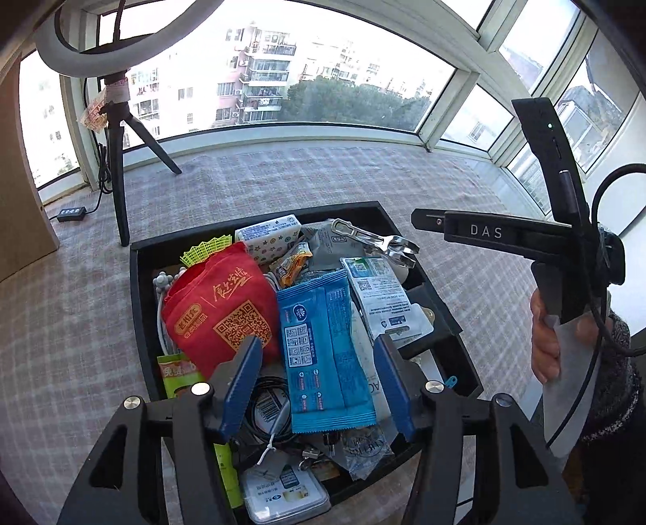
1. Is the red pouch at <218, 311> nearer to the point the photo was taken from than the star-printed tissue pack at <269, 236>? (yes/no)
yes
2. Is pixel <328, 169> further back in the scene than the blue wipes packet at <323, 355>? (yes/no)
yes
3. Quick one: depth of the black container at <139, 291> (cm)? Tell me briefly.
From where the picture was taken, the black container at <139, 291> is about 20.2cm away.
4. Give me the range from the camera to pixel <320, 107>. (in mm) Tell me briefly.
Relative to the camera, pixel <320, 107> sits at a depth of 464mm.
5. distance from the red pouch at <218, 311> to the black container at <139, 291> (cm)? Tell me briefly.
The estimated distance from the black container at <139, 291> to the red pouch at <218, 311> is 10.8cm.
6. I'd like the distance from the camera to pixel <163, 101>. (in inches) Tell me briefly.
The range from the camera to pixel <163, 101> is 11.2in.
